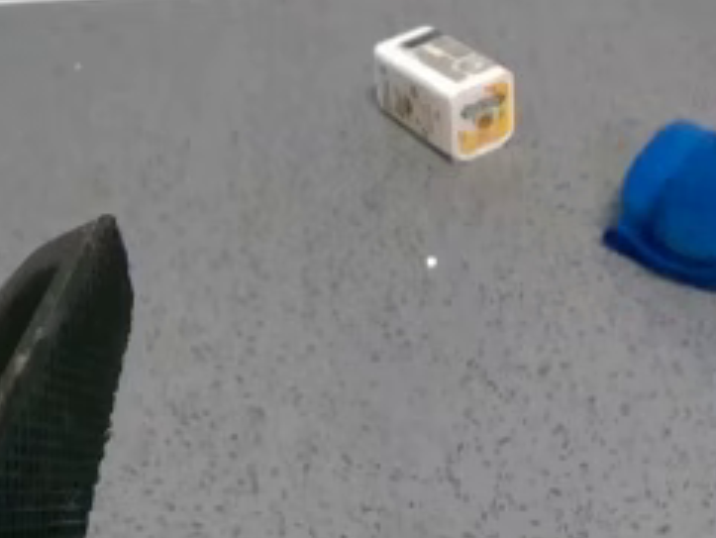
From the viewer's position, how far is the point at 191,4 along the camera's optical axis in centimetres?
70.5

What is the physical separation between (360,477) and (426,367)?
61 millimetres

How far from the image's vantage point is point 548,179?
1.628 ft

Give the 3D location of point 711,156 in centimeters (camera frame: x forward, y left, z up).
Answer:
(41.5, -15.6, 5.0)

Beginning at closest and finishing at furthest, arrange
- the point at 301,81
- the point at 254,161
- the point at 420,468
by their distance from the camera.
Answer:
the point at 420,468
the point at 254,161
the point at 301,81

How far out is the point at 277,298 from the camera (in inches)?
17.60

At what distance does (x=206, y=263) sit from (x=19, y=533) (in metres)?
0.390

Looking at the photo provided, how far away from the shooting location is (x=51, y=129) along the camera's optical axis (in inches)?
23.08

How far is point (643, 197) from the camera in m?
0.428

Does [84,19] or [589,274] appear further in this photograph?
[84,19]

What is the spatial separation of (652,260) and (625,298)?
0.073 feet

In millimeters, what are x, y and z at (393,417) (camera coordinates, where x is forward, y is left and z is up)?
(385, -15, -60)

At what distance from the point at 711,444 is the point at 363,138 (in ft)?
0.879

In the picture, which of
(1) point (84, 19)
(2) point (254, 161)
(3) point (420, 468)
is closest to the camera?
(3) point (420, 468)

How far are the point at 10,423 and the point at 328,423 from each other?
0.999 ft

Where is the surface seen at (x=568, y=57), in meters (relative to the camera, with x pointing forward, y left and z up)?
(0.592, -0.132, 0.131)

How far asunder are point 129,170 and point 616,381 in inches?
11.69

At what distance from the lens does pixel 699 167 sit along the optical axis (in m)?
0.411

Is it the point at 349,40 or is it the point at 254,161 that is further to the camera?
the point at 349,40

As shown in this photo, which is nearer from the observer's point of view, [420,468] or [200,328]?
[420,468]

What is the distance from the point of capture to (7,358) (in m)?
0.094

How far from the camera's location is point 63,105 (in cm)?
60.8

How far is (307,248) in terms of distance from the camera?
473 mm
